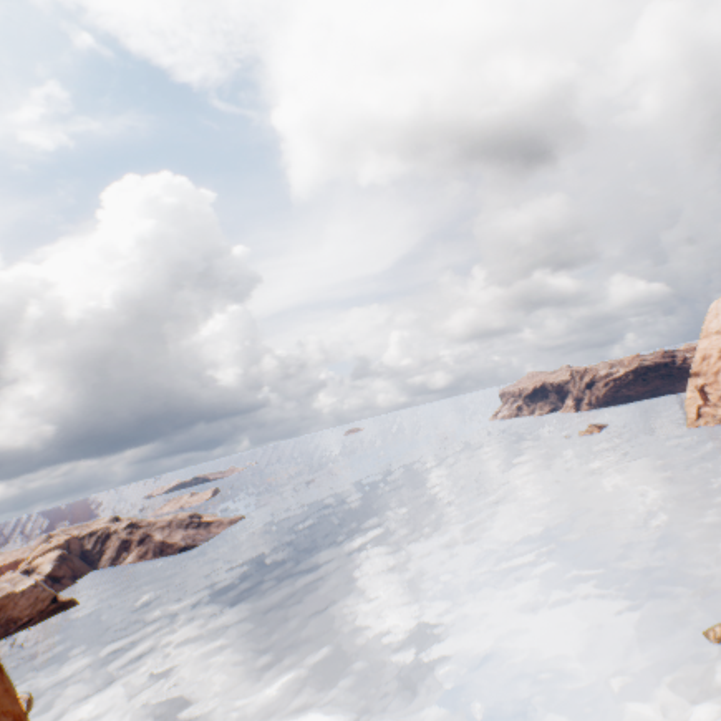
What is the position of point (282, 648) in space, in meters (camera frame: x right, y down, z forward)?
(-8.54, 33.57, 68.09)

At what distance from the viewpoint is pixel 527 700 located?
44.5 m

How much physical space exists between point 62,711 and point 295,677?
2998 centimetres

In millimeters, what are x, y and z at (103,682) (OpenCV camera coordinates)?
(-31381, 39541, 74584)

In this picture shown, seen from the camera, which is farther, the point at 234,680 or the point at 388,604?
the point at 388,604

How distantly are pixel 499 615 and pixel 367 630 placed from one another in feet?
52.6

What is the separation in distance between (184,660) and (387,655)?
2957 cm

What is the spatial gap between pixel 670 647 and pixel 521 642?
13.4m

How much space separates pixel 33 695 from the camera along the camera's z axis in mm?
77280

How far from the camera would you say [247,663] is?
6696cm

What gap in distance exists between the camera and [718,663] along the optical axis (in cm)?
4122

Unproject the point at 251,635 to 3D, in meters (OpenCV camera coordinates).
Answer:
(-13.49, 35.18, 75.08)

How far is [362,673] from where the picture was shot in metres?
56.7

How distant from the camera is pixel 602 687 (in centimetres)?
4305

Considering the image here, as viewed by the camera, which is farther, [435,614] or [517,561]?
[517,561]

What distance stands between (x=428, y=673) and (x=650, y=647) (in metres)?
20.0

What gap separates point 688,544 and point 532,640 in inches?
973

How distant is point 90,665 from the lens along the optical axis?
8193 cm

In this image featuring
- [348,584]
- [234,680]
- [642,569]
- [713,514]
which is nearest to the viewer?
[642,569]

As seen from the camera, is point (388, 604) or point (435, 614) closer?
point (435, 614)

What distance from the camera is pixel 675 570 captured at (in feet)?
187

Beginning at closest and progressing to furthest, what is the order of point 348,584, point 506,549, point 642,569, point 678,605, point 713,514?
1. point 678,605
2. point 642,569
3. point 713,514
4. point 506,549
5. point 348,584

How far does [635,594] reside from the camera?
54.9 m
